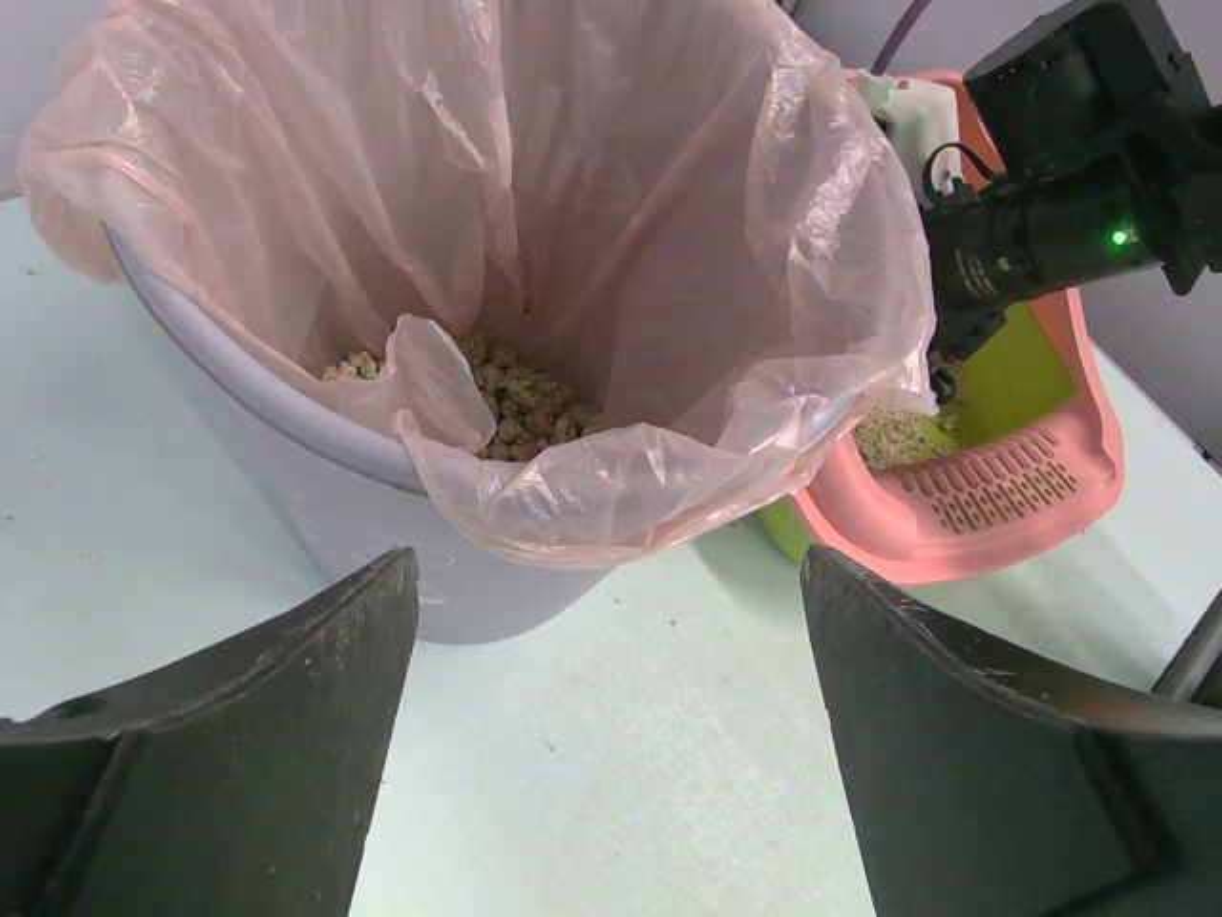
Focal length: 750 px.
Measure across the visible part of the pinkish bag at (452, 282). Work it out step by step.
Actual size: about 20.8 cm
Opposite edges: (172, 282), (928, 282)
Size in pixels = 928 - 172 = 756 px
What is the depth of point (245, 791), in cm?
8.0
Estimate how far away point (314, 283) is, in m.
0.33
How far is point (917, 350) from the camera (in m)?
0.21
